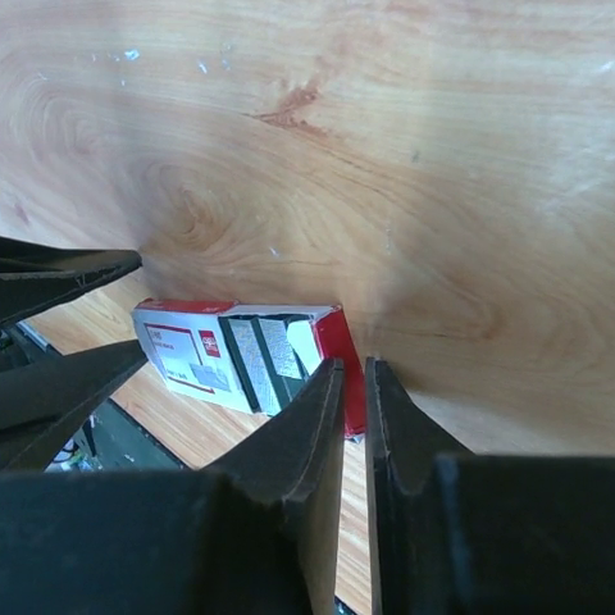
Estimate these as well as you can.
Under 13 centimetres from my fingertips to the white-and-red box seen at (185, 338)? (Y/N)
Y
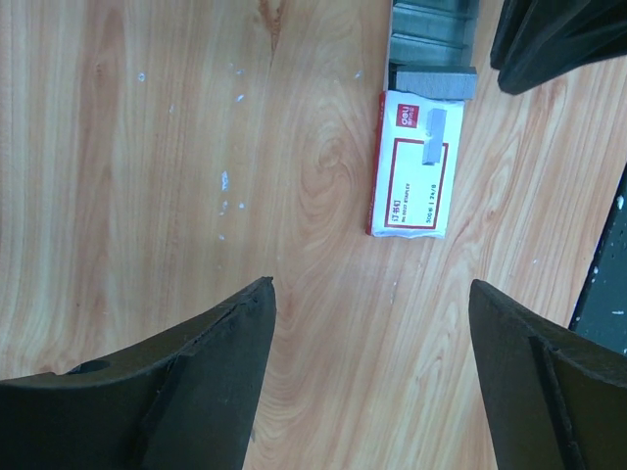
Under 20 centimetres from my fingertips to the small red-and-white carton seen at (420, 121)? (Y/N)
Y
